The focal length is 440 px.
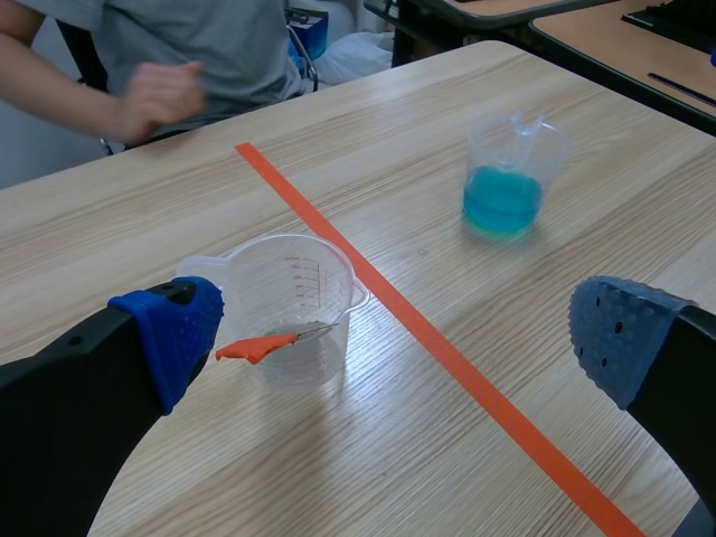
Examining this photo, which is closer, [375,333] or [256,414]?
[256,414]

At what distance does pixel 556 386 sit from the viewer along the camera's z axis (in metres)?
0.336

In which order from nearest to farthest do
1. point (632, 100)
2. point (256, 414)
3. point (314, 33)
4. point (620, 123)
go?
point (256, 414) → point (620, 123) → point (632, 100) → point (314, 33)

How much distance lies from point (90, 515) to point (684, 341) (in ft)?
0.352

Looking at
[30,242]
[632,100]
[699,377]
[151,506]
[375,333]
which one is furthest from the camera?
[632,100]

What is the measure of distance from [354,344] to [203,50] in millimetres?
609

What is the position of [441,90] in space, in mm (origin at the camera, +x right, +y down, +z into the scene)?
(117, -275, 643)

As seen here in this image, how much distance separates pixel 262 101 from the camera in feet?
2.713

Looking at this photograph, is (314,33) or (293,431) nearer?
(293,431)

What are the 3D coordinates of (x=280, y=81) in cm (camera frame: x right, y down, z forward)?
(-15.7, -37.9, 84.5)

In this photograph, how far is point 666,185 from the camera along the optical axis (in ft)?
1.689

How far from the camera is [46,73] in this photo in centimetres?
53.4

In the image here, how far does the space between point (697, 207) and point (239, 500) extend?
0.550 meters

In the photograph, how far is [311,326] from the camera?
1.182ft

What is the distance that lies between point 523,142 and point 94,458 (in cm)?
45.9

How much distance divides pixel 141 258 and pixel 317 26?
6.702ft

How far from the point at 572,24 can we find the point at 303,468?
3.061ft

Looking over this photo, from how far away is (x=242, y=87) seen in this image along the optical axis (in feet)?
2.616

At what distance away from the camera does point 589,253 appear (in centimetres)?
43.3

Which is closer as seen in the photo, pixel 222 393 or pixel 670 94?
pixel 222 393

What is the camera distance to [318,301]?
0.348 metres

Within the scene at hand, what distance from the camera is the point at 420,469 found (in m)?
0.291

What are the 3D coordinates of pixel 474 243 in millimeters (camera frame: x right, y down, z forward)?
(112, -34, 435)
